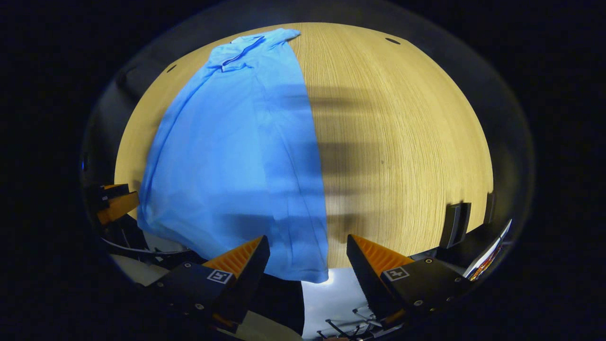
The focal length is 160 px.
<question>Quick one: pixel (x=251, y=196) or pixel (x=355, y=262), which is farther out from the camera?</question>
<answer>pixel (x=251, y=196)</answer>
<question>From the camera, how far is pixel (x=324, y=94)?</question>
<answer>178 millimeters</answer>
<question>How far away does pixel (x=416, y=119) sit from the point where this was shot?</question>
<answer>162 millimeters</answer>
